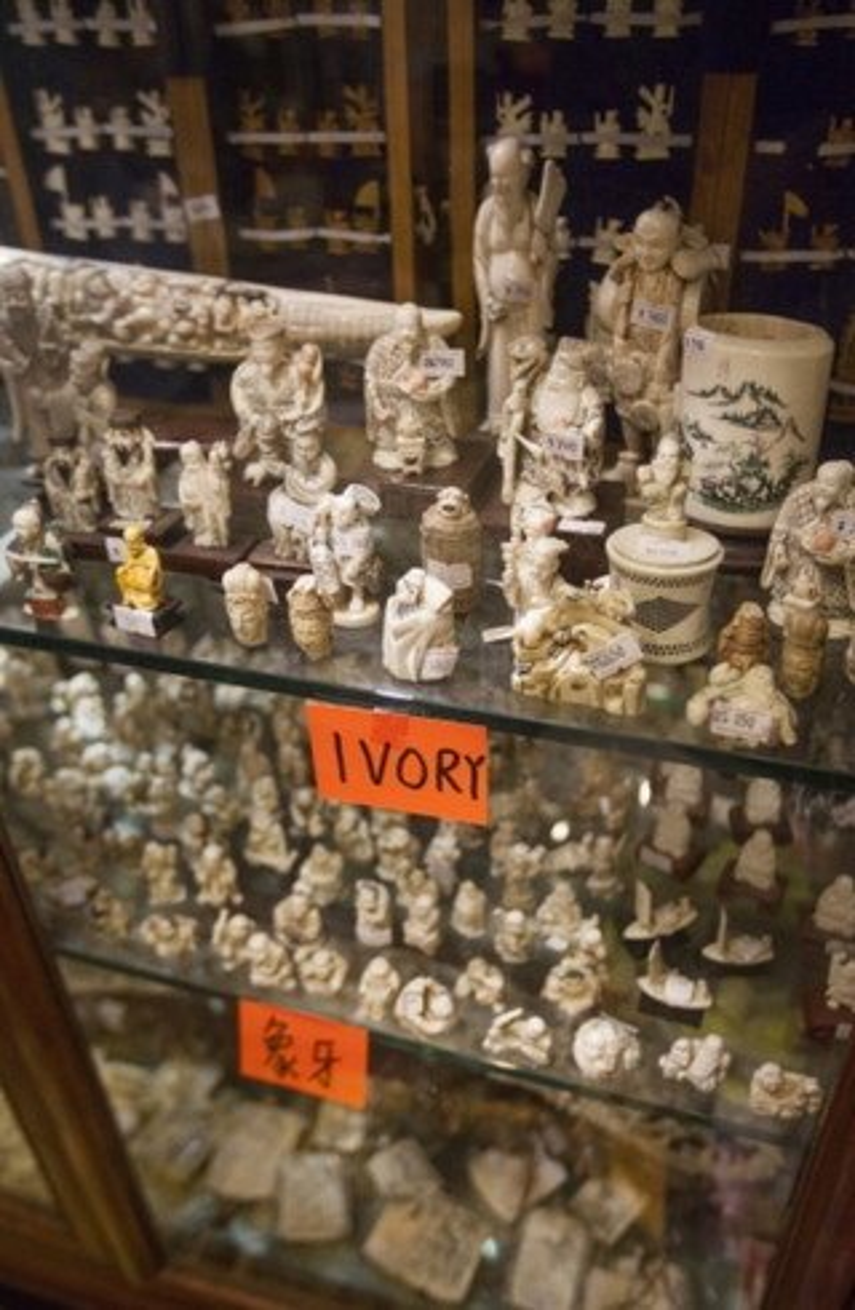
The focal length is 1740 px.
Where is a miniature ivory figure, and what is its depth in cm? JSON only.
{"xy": [514, 260], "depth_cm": 116.8}
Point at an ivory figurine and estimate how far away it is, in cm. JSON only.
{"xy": [410, 399], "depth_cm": 118.7}
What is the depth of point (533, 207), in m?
1.16
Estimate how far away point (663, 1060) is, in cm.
121.5
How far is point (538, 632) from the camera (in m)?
1.05
